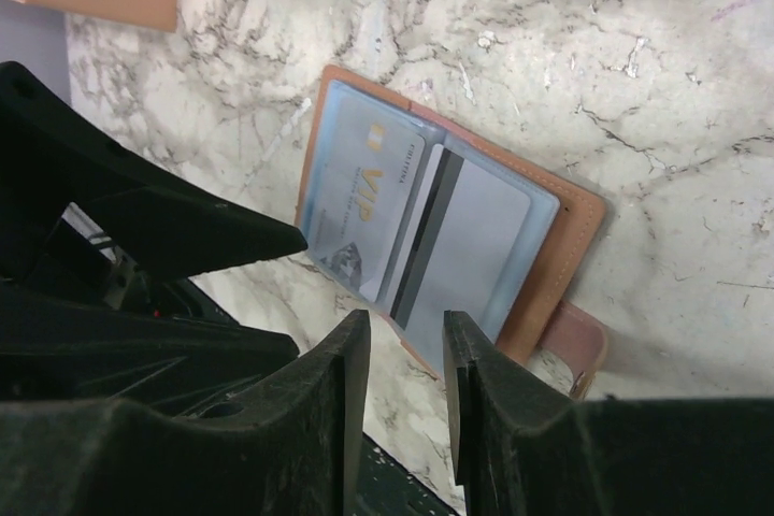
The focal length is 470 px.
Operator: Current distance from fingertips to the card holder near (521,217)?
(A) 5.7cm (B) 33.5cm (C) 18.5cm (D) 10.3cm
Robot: A
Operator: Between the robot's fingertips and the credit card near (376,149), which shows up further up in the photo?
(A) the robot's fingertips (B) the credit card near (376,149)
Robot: B
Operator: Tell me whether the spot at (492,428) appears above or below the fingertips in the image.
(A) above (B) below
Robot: B
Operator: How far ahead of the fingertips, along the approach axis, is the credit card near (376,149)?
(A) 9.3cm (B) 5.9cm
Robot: A
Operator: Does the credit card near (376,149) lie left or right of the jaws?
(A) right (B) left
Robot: B
